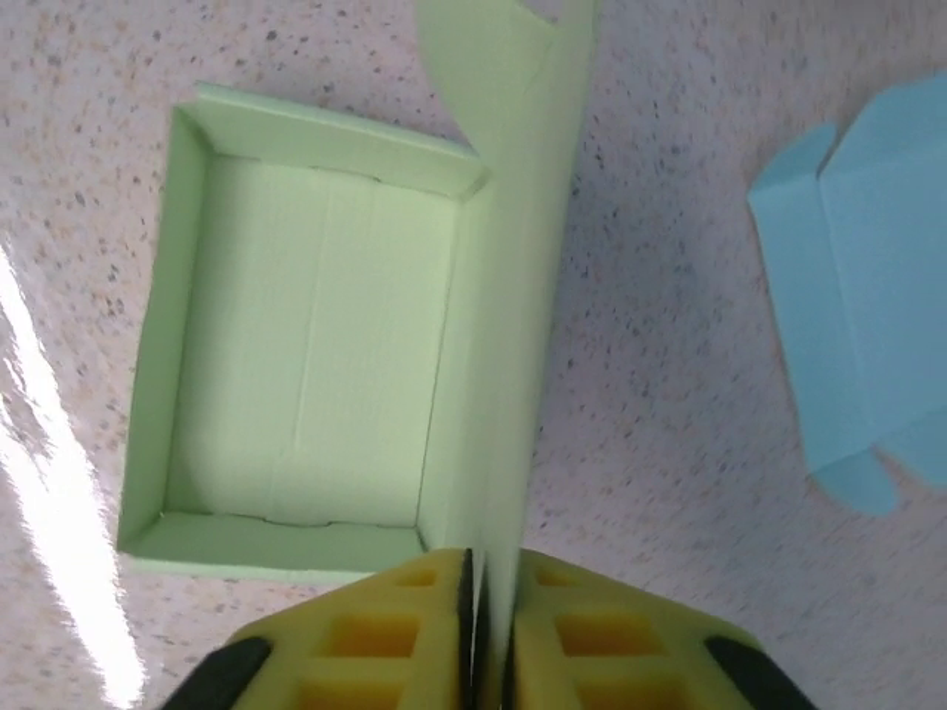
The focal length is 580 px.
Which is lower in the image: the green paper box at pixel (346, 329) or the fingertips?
The fingertips
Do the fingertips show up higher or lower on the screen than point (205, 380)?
Lower
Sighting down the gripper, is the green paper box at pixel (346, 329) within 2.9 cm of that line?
Nope
